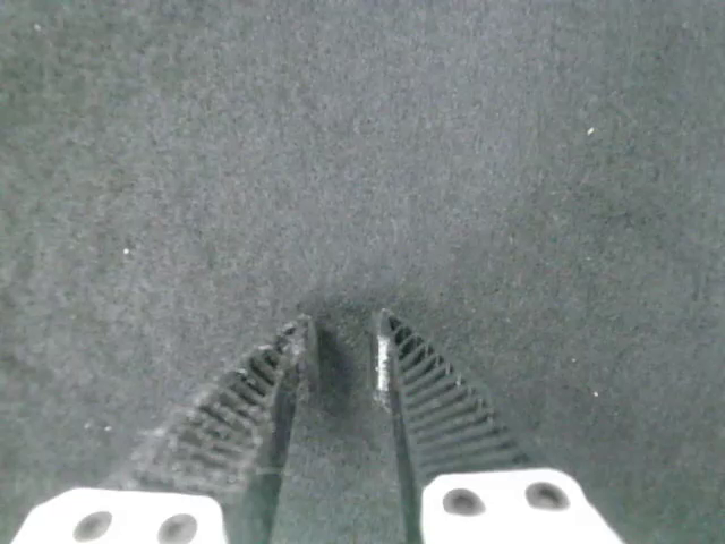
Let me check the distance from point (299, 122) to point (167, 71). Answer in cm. It comes to 3.2 centimeters.
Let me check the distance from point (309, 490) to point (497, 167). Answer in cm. It comes to 9.4 centimeters.
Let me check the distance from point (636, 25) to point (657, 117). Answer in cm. It comes to 2.4 centimeters.
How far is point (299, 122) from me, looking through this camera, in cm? Approximately 12.4 centimeters.
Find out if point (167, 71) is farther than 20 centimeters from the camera Nope.
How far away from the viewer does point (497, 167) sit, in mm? 130 millimeters.
